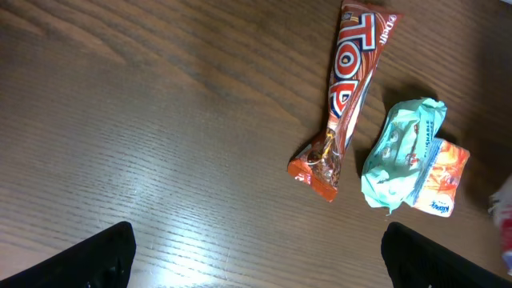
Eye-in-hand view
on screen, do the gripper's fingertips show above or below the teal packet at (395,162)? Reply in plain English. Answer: The gripper's fingertips appear below the teal packet at (395,162) in the photo.
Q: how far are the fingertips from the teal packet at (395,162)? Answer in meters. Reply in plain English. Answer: roughly 0.200 meters
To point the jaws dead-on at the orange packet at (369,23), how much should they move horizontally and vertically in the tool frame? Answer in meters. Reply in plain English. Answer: Correction is 0.093 meters to the right and 0.068 meters up.
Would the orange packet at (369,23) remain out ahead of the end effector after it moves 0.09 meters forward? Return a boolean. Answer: True
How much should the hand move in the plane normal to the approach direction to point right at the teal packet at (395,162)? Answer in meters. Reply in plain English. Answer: The alignment correction needed for the teal packet at (395,162) in the tool frame is 0.131 meters to the right and 0.051 meters down.
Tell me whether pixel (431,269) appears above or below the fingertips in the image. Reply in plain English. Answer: In the image, pixel (431,269) is below the fingertips.
